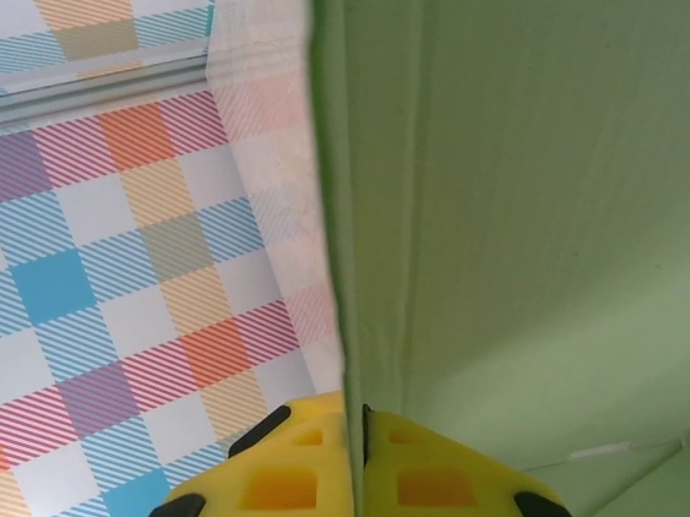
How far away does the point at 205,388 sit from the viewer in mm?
744

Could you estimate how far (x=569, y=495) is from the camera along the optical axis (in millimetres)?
169

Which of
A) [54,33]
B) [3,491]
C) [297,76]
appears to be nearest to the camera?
[297,76]

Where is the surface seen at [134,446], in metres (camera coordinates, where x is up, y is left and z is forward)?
(-0.279, 0.312, 0.711)

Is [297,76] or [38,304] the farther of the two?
[38,304]

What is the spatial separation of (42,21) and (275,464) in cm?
59.5

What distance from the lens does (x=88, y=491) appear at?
0.691 metres

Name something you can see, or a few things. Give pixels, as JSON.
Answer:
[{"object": "paper box", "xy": [552, 210]}]

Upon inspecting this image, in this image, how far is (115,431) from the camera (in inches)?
27.69

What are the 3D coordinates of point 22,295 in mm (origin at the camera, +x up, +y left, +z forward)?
(-52, 448, 669)

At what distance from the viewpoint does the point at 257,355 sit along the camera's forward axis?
0.771m

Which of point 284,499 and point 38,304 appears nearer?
point 284,499

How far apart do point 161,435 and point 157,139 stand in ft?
1.468

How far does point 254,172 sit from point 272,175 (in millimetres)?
93

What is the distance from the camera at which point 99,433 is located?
697 millimetres

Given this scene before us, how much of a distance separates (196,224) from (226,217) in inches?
1.81

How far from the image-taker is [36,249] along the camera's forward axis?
675mm

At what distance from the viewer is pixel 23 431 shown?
2.187ft
